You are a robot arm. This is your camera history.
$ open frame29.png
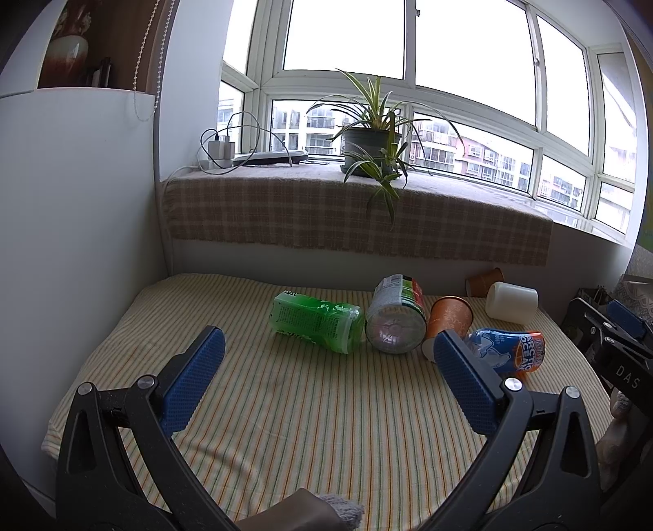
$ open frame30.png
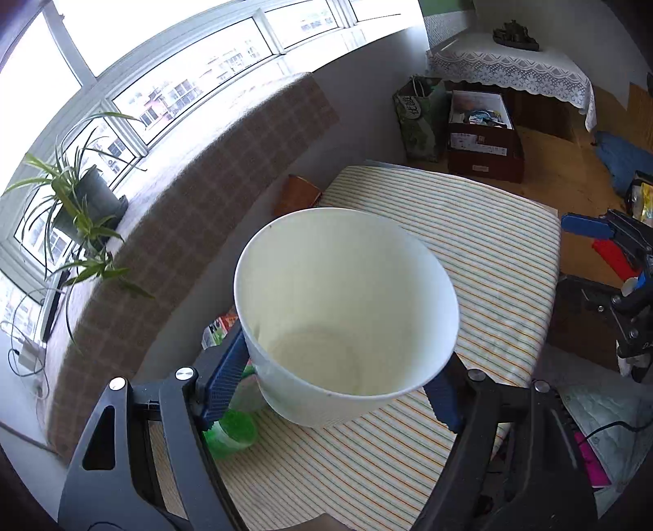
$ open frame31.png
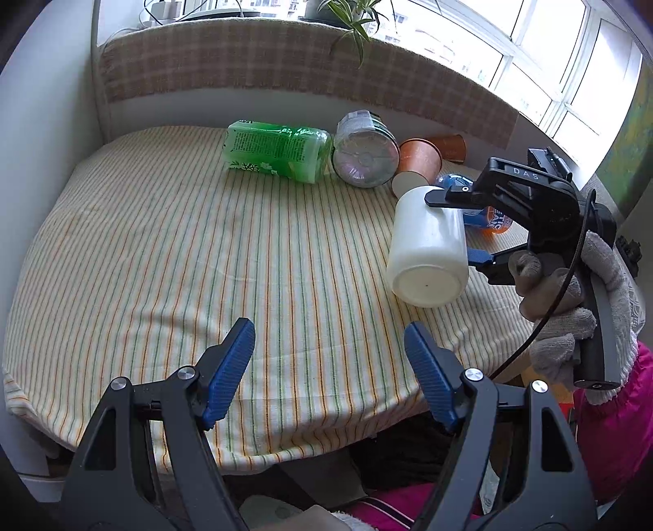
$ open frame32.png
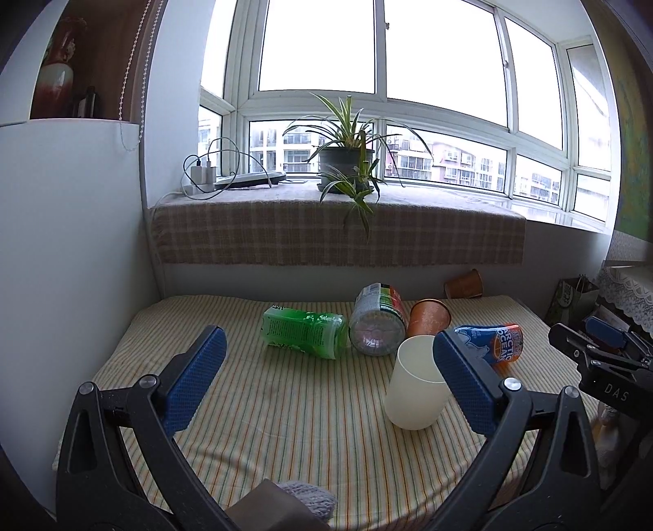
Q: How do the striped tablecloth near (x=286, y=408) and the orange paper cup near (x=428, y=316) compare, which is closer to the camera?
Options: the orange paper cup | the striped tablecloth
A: the striped tablecloth
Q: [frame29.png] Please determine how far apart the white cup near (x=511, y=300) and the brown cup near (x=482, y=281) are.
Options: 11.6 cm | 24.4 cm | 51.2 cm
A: 11.6 cm
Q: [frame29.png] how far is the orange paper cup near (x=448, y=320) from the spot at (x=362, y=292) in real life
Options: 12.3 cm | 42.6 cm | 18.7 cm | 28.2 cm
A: 18.7 cm
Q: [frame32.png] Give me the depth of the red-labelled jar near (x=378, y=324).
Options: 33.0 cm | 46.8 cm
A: 33.0 cm
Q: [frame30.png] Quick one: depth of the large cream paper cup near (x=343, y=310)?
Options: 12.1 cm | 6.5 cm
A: 12.1 cm
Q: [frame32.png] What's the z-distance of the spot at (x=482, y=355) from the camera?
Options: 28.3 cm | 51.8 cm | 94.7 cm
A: 28.3 cm
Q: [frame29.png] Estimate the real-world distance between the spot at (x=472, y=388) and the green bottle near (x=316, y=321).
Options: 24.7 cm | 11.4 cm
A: 24.7 cm
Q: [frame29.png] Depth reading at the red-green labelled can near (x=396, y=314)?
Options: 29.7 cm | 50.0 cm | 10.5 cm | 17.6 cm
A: 29.7 cm
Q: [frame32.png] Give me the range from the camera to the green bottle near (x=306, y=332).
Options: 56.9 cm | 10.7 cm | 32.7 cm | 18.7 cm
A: 32.7 cm
